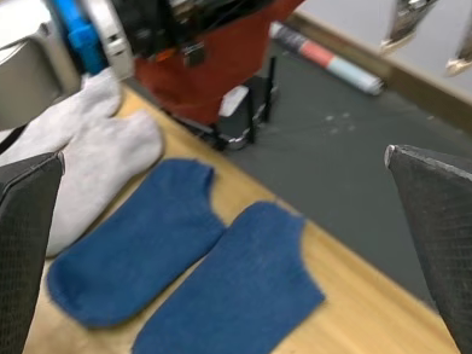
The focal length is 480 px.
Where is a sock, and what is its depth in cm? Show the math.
Position in the image: (250, 291)
Endpoints: (191, 275), (270, 351)
Size in pixels = √((270 - 191)² + (351 - 275)²) = 110 px
True size ≈ 7.7 cm
Distance = focal length × true size / size in pixels = 480 × 7.7 / 110 = 33.6 cm
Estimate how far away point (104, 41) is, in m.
0.23
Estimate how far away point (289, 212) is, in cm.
39.1
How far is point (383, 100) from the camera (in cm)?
121.0
